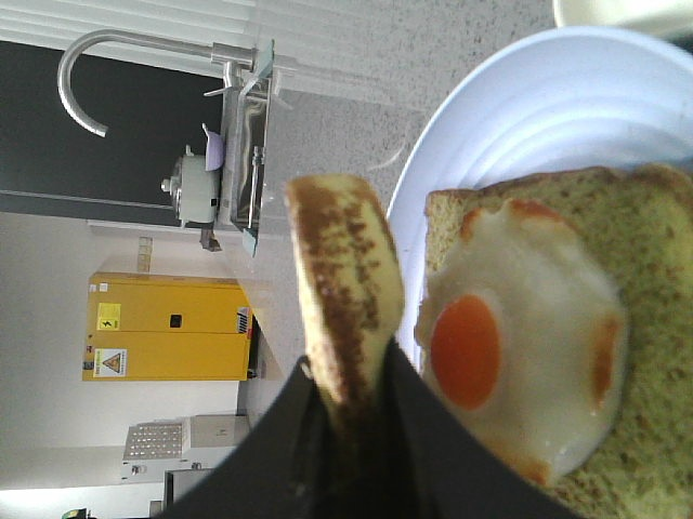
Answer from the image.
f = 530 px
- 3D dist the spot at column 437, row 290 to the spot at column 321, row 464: 12.8 centimeters
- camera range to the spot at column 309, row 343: 9.5 centimeters
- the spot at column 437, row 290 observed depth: 20.7 centimeters
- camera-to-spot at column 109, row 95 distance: 181.0 centimeters
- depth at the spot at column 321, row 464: 8.7 centimeters
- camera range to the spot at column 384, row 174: 35.8 centimeters
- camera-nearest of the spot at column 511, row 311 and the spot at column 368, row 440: the spot at column 368, row 440
